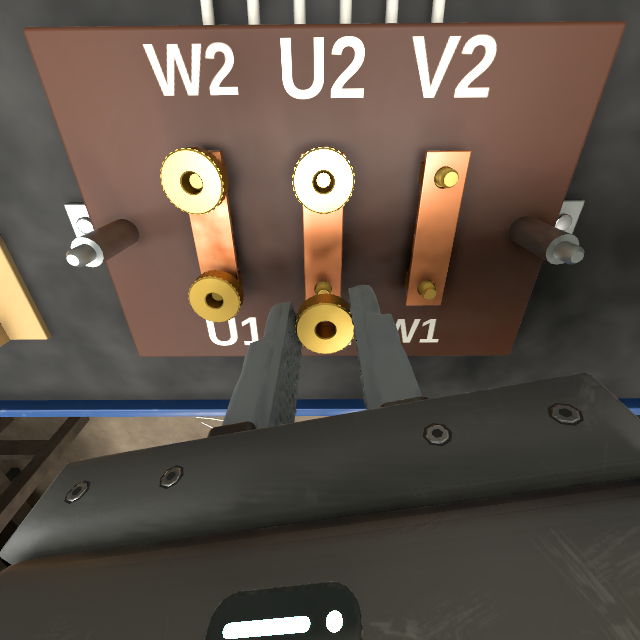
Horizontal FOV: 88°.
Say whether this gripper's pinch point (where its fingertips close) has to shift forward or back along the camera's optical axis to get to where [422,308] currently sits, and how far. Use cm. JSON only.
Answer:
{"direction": "forward", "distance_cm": 4.8}

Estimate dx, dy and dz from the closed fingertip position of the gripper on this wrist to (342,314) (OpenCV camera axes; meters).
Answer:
(0.007, 0.001, -0.015)

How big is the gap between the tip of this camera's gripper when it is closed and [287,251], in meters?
0.05

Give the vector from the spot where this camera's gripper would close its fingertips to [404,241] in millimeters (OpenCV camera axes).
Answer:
(44, -40, 27)

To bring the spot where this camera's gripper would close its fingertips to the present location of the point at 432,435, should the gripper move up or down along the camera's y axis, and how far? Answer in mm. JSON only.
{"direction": "down", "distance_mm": 23}

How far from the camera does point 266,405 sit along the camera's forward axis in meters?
0.09

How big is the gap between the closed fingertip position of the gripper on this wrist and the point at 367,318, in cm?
3.8

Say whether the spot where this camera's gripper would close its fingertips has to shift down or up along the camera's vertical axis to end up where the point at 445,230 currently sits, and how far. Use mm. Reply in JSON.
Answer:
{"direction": "up", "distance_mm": 41}

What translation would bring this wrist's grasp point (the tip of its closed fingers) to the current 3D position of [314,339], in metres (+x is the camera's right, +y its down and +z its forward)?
(-0.005, 0.012, -0.008)

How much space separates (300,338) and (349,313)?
0.080ft

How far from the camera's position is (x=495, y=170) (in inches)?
6.35

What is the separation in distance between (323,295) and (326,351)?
0.084 ft

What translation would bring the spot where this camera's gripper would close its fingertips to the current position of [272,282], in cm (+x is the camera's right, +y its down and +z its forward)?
(-3.0, -1.9, 3.9)

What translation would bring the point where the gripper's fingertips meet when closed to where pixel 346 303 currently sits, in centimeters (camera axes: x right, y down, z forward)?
(1.0, -0.4, -0.9)

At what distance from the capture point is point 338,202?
143 mm

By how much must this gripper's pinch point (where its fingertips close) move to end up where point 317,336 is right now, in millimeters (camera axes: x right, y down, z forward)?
(-3, 11, -9)

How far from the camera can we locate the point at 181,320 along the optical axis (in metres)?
0.20

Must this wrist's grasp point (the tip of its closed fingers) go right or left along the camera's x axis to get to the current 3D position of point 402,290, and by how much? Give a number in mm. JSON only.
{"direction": "right", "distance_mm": 47}

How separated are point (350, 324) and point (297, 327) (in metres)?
0.02

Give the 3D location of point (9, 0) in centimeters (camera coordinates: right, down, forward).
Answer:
(-13.8, -14.2, 14.5)
